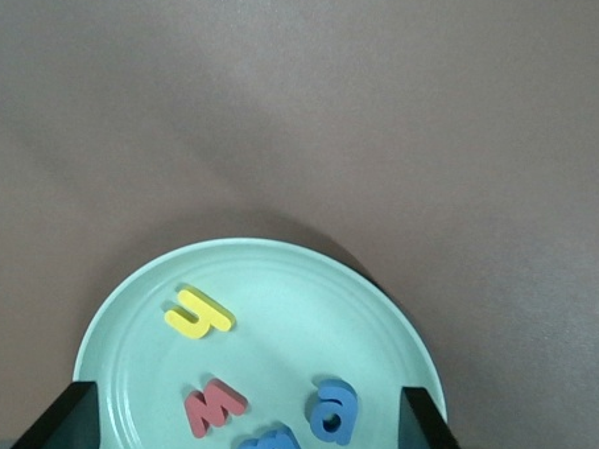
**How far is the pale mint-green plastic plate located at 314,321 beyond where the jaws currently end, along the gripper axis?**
114 mm

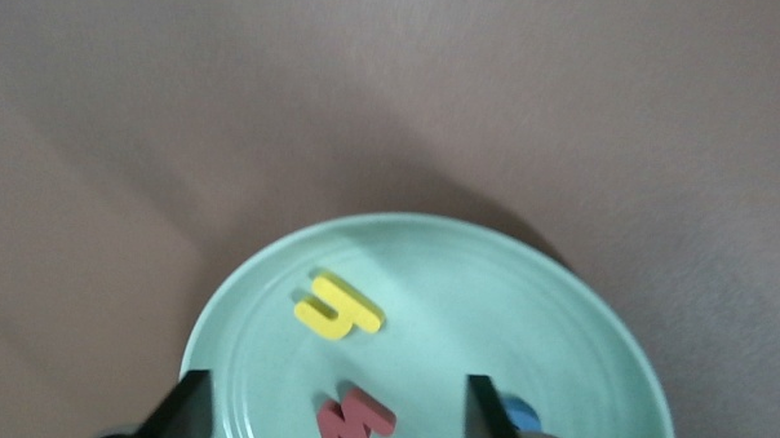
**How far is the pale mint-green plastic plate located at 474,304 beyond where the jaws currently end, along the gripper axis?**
44 mm

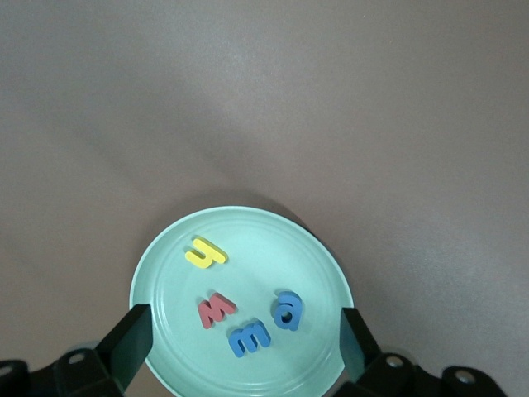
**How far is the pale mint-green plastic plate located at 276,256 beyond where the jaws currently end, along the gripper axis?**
127 mm

